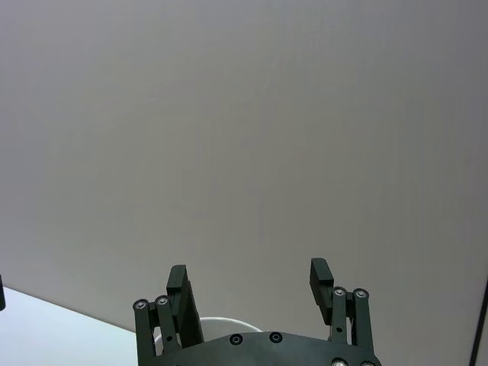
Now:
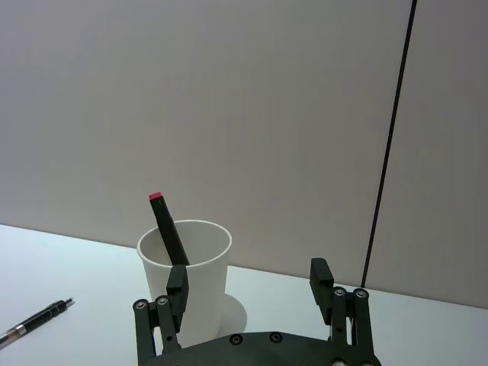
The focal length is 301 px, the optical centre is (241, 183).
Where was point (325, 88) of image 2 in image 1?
[415, 162]
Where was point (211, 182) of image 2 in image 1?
[249, 264]
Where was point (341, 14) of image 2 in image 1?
[441, 76]
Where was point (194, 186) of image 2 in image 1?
[227, 266]
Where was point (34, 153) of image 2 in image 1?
[47, 203]
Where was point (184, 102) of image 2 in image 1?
[229, 163]
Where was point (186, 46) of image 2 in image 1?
[241, 101]
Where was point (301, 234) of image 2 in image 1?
hidden
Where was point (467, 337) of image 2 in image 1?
out of view
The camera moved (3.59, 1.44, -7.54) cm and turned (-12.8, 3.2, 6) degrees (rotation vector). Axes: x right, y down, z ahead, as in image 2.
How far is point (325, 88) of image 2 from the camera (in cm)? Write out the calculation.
In image 1: (415, 162)
Lens distortion: small
Corrected for the turn = (415, 162) rotated by (12.8, -3.2, -6) degrees = (394, 76)
Disparity in x = 394 - 325 = 69 px
Pixels from centre = 394 - 241 = 153 px
Depth = (focal length × move right - pixels from centre × move ahead) / disparity = (301 × 3.59 - 153 × (-7.54)) / 69 = (1080.59 - (-1153.62)) / 69 = 2234.21 / 69 = 32.4 cm
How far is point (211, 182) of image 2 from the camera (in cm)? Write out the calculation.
In image 1: (249, 264)
Lens distortion: small
Corrected for the turn = (249, 264) rotated by (12.8, -3.2, -6) degrees = (237, 195)
Disparity in x = 237 - 211 = 26 px
Pixels from centre = 237 - 241 = -4 px
Depth = (focal length × move right - pixels from centre × move ahead) / disparity = (301 × 3.59 - (-4) × (-7.54)) / 26 = (1080.59 - 30.16) / 26 = 1050.43 / 26 = 40.4 cm
